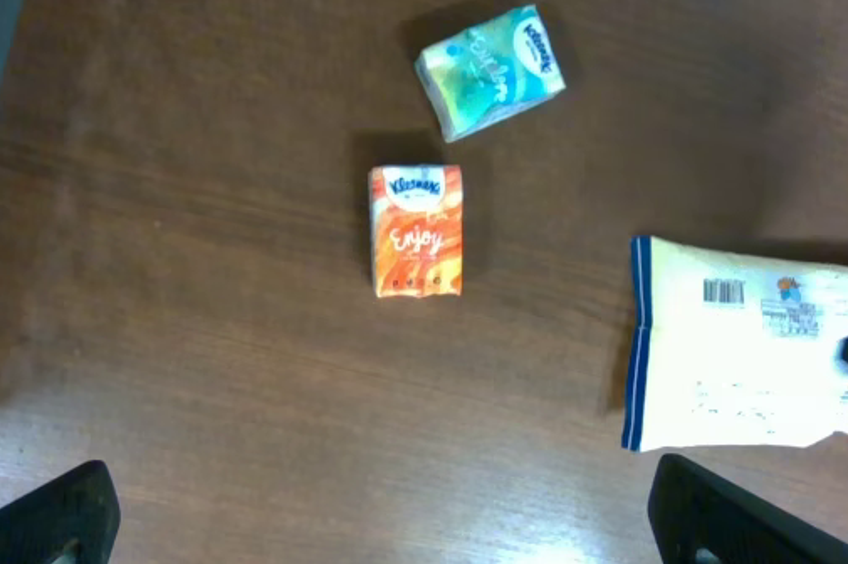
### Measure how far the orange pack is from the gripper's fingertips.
It's 231 mm.

